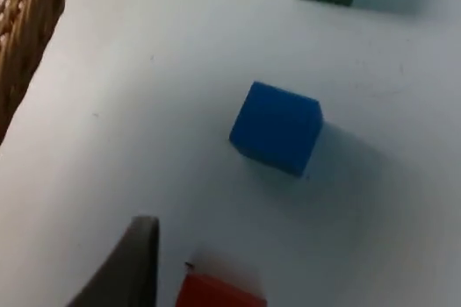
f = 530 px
Input: If a scanner read the photo column by column starting from the left, which would it reach first: the red cube at 202,289 or the blue cube at 278,124?
Output: The red cube.
Input: If the red cube at 202,289 tows the blue cube at 278,124 behind it, which way is the pair heading in the image, right or left?
Output: Left.
Input: Printing this photo line by line beginning at the top, would the blue cube at 278,124 start printing later than the red cube at 202,289?
Output: No.
